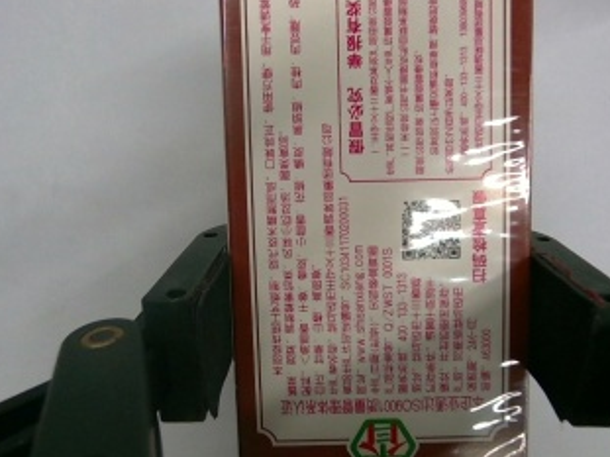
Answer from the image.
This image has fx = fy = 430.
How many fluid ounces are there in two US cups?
16 fluid ounces

Identify the one closer to the camera: the packet @ (x=375, y=238) or the spot at (x=591, y=42).
the packet @ (x=375, y=238)

What's the as-the-crow-flies distance from the spot at (x=487, y=97) to the packet @ (x=375, y=238), in centimeters?
3.1 cm

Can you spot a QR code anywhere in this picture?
Yes, there is a QR code printed on the package.

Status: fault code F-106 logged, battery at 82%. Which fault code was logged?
F-106

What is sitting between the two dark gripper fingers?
A printed package

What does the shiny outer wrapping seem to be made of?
Clear plastic film

Is it more than 3 cm from the camera to the spot at (x=487, y=97)?
yes

